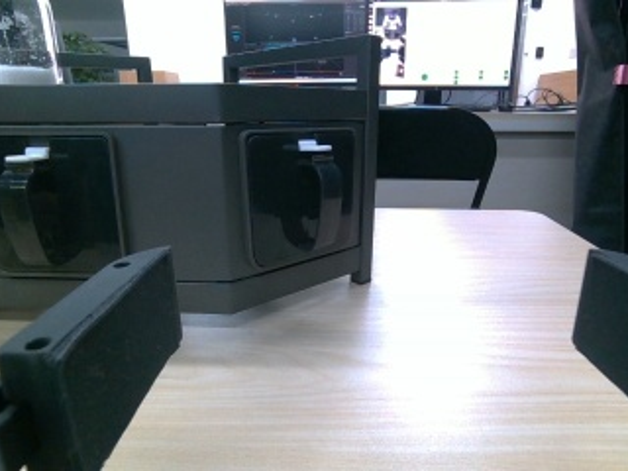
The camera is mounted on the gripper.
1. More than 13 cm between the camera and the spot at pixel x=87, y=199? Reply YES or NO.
YES
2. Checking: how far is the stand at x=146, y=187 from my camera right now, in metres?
0.22
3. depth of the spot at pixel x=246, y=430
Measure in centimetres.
16
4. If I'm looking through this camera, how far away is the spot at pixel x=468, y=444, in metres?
0.15
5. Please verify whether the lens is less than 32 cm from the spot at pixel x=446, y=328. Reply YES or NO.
YES
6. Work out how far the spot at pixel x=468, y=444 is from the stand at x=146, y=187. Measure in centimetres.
18
